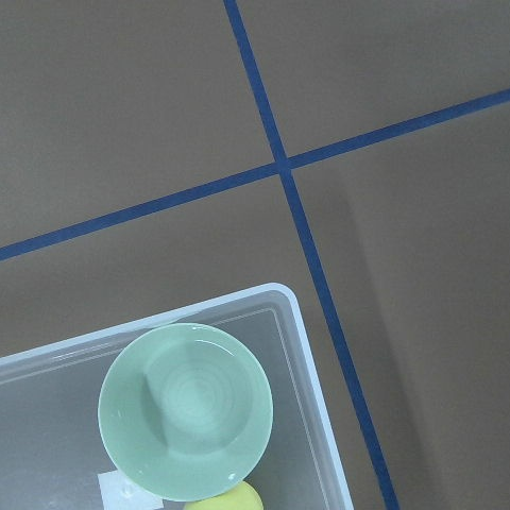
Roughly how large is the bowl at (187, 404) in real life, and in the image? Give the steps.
Actual size ≈ 12.4 cm
Edges: (116, 358), (256, 464)
Apparent size = √((256 − 116)² + (464 − 358)²) = 176 px
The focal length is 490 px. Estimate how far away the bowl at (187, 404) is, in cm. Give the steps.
Distance from the camera = focal length × actual size / apparent size = 490 × 12.4 / 176 = 34.5 cm
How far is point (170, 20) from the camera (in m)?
0.408
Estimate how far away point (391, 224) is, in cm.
39.3
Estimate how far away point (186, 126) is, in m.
0.401
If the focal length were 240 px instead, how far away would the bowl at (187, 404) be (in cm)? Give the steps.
Distance from the camera = focal length × actual size / apparent size = 240 × 12.4 / 176 = 16.9 cm
